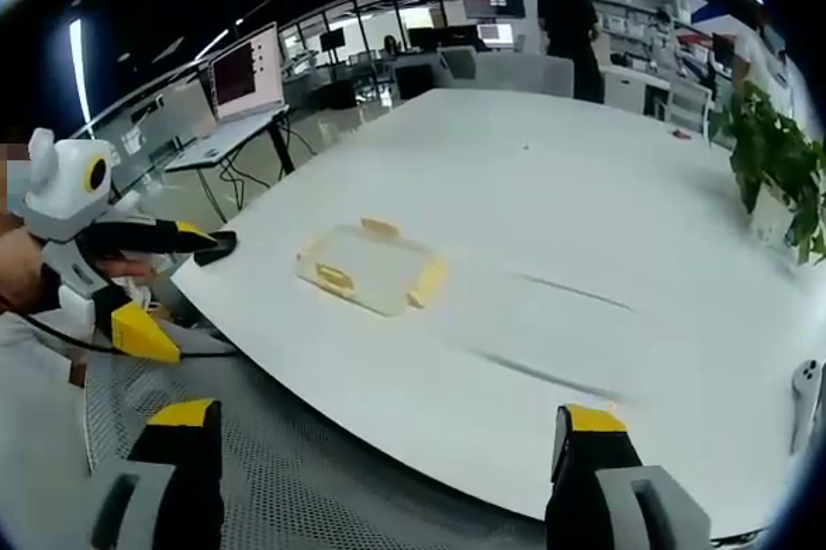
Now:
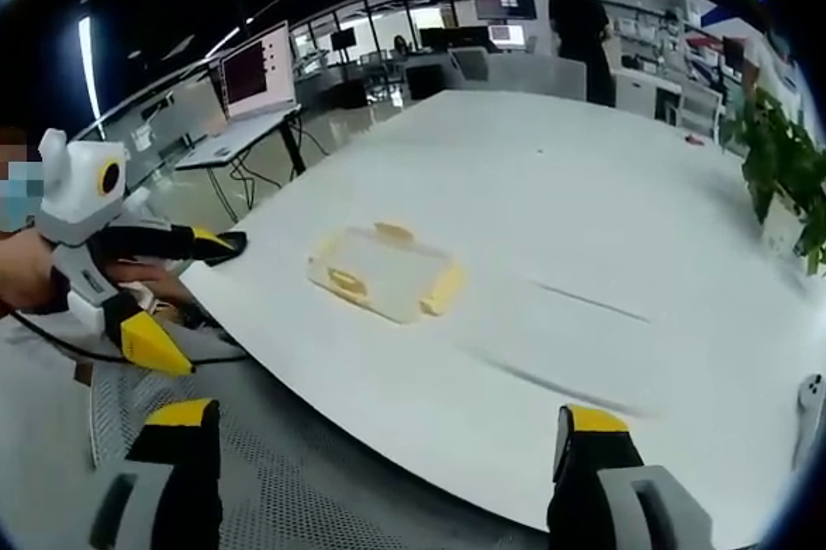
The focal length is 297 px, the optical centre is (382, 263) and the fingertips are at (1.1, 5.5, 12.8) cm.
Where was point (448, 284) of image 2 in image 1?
[433, 277]
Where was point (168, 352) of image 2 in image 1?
[157, 340]
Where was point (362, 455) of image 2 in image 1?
[355, 447]
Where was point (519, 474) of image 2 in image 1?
[512, 462]
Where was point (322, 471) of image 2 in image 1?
[317, 466]
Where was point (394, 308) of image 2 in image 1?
[381, 301]
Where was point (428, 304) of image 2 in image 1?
[414, 297]
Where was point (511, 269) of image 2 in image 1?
[495, 262]
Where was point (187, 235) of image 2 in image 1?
[171, 229]
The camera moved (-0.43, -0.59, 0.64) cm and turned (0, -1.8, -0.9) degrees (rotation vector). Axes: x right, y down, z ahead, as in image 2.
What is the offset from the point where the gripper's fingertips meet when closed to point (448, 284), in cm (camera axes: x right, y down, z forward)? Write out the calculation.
In image 1: (433, 277)
Lens distortion: small
Without the rotation = (433, 277) rotated by (0, 1.8, 0.9) degrees = (442, 278)
Parallax in x = 442 - 448 = -6 px, too small to triangulate
Estimated depth ≈ 32.4 cm
Right of the camera = (x - centre x) × depth / focal length = (448 - 382) × 32.4 / 297 = 7.2 cm
Down from the camera = (y - centre y) × depth / focal length = (284 - 263) × 32.4 / 297 = 2.3 cm
From the fingertips = (right, down, depth) - fingertips = (7.2, 2.3, 32.4) - (1.1, 5.5, 12.8) = (6.1, -3.2, 19.6) cm
Would closing now pinch that exact spot? no
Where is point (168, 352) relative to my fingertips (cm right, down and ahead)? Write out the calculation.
In image 1: (157, 340)
Lens distortion: too large to triangulate
Estimated depth ≈ 13.7 cm
Right of the camera ≈ -12.8 cm
Down from the camera ≈ 5.3 cm
From the fingertips = (right, down, depth) - fingertips = (-12.8, 5.3, 13.7) - (1.1, 5.5, 12.8) = (-13.9, -0.2, 0.9) cm
Would closing now pinch that exact spot? no
